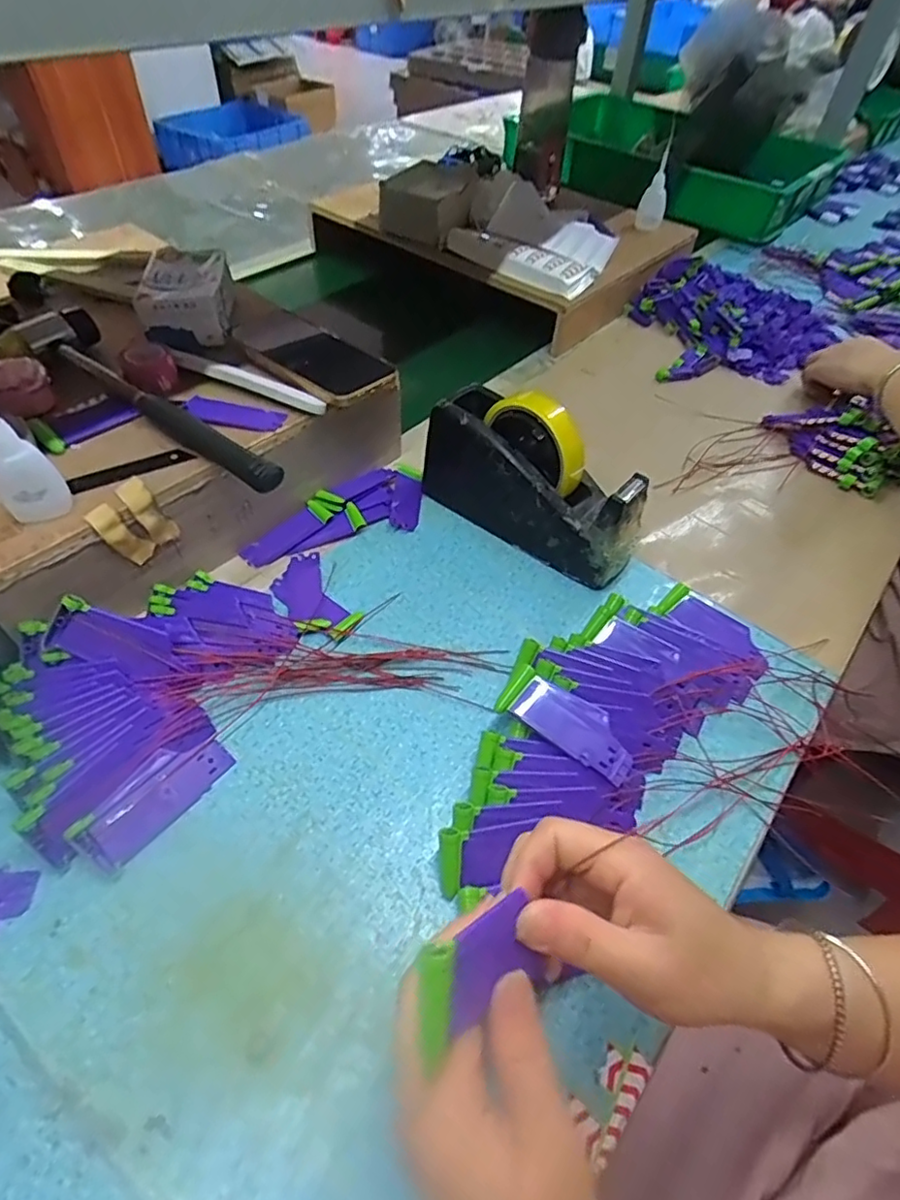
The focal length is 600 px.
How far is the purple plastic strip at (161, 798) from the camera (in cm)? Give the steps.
Endpoints: (81, 854), (217, 740)
Physical span ≈ 10.5 cm
Apparent span = √((217 − 81)² + (854 − 740)²) = 177 px
Depth = focal length × physical span ÷ apparent span = 600 × 10.5 ÷ 177 = 35.6 cm
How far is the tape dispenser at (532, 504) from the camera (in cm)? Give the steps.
Endpoints: (429, 423), (637, 541)
Physical span ≈ 19.6 cm
Apparent span = √((637 − 429)² + (541 − 423)²) = 239 px
Depth = focal length × physical span ÷ apparent span = 600 × 19.6 ÷ 239 = 49.2 cm
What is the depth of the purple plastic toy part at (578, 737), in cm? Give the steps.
Endpoints: (518, 692), (632, 771)
Physical span ≈ 8.8 cm
Apparent span = √((632 − 518)² + (771 − 692)²) = 139 px
Depth = focal length × physical span ÷ apparent span = 600 × 8.8 ÷ 139 = 38.0 cm
